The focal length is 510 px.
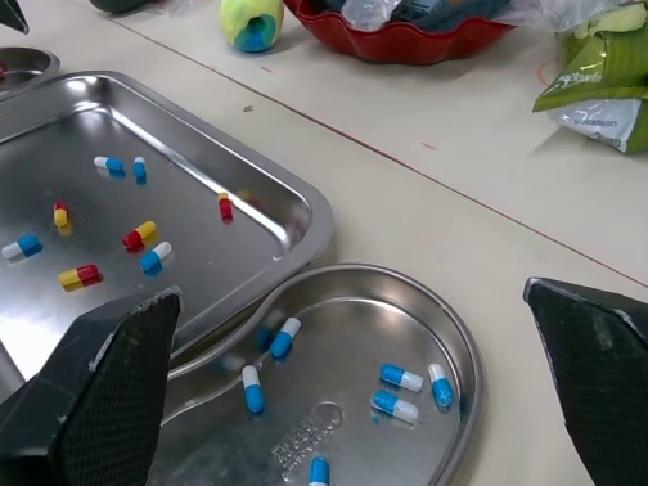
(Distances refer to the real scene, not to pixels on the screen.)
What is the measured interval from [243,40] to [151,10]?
18.9cm

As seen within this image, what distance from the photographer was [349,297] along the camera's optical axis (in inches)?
10.23

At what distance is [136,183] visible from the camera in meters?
0.349

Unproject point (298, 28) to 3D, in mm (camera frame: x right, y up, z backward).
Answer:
(-27, 224, -535)

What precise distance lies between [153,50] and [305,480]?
0.453 metres

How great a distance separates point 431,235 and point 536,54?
0.921 ft

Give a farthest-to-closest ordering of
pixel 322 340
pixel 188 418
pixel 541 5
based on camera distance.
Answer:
pixel 541 5
pixel 322 340
pixel 188 418

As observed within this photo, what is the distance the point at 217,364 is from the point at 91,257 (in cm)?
12.7

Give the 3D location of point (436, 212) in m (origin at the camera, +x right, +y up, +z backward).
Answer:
(0.069, 0.019, -0.316)

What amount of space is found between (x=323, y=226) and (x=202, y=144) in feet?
0.414

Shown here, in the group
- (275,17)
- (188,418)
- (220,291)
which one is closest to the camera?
(188,418)

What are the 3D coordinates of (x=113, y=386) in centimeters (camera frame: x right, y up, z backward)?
(-2.9, -2.0, -6.8)

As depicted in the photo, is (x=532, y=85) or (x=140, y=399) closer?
(x=140, y=399)

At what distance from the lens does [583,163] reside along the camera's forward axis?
351 millimetres

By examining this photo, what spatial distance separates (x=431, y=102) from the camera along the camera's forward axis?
41.7 cm

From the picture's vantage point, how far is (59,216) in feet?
1.031

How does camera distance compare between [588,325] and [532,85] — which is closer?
[588,325]

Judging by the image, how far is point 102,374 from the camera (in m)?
0.064

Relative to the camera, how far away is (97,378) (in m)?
0.063

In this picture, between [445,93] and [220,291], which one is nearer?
[220,291]

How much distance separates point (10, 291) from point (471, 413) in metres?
0.253

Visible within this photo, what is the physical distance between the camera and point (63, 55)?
1.644 ft

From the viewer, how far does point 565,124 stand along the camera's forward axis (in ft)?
1.155
